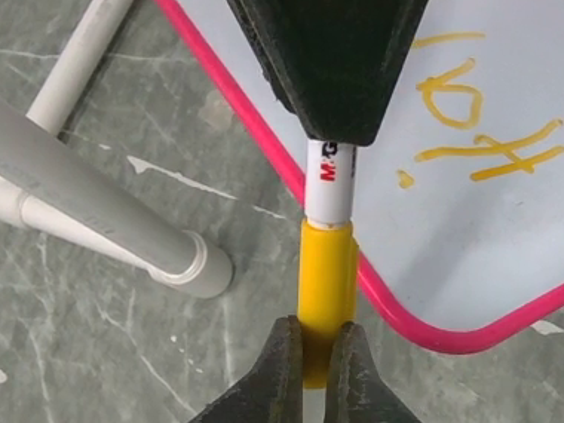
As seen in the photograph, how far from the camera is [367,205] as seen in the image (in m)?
0.207

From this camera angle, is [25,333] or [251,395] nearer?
[251,395]

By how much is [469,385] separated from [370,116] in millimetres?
267

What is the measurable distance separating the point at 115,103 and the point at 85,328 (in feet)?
0.580

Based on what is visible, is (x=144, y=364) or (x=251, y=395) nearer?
(x=251, y=395)

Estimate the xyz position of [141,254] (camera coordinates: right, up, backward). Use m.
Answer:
(-0.073, -0.023, -0.347)

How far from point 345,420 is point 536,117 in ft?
0.651

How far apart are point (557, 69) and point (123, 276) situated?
0.310 m

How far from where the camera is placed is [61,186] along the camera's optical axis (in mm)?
282

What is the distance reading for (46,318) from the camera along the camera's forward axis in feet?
1.526

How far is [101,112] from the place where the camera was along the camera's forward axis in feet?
1.705

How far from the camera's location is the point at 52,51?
566 millimetres

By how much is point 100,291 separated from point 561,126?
328 mm

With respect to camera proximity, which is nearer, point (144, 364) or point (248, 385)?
point (248, 385)

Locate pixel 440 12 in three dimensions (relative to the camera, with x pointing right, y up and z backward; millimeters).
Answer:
(71, 88, -285)

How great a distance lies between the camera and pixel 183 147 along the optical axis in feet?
1.564

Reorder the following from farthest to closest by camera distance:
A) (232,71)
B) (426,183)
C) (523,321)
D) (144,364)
(144,364) → (232,71) → (426,183) → (523,321)

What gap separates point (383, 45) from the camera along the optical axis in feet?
0.359

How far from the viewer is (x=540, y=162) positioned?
0.759 ft

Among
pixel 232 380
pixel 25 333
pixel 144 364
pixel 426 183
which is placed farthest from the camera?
pixel 25 333

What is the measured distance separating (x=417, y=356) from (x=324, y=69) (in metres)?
0.279

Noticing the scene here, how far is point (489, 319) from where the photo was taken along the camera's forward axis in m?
0.184

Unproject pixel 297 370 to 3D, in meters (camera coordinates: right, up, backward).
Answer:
(0.003, -0.027, -0.108)
